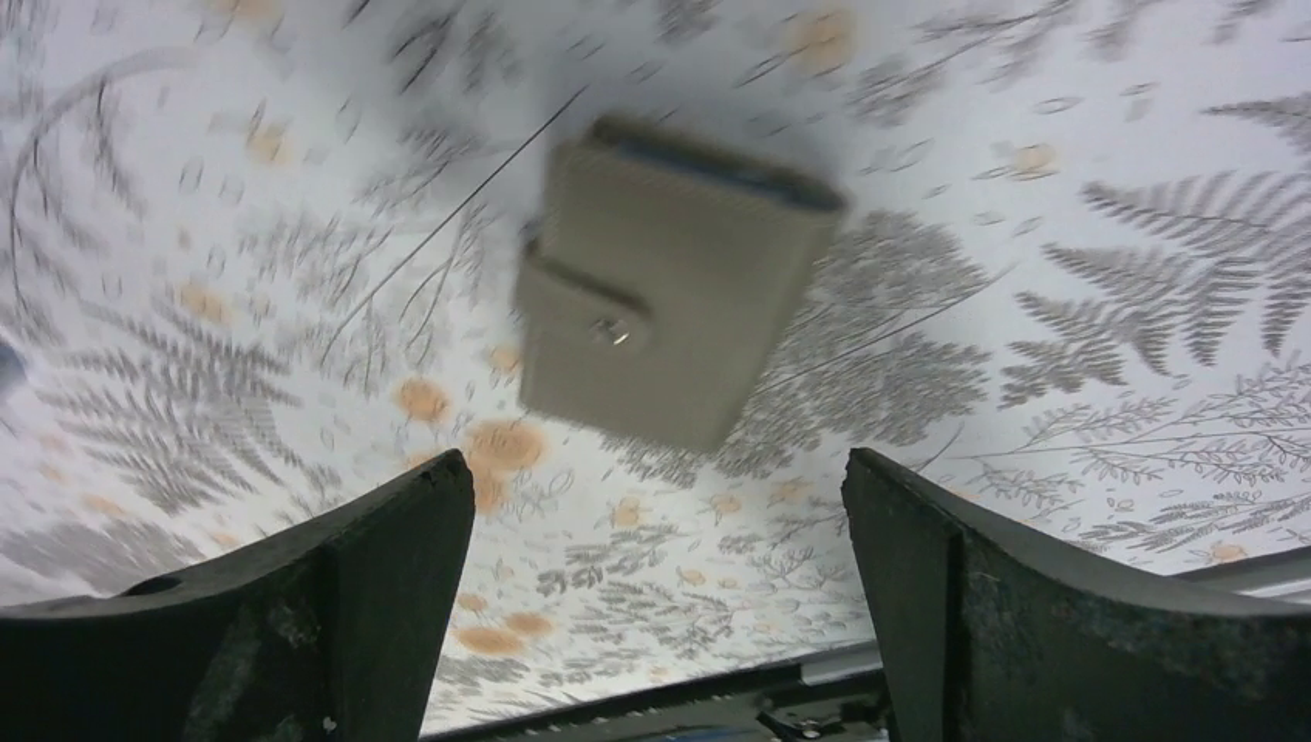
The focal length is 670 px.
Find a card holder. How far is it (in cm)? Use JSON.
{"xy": [690, 228], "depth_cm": 17.8}
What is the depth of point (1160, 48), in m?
0.15
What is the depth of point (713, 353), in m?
0.21
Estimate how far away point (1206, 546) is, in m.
0.29
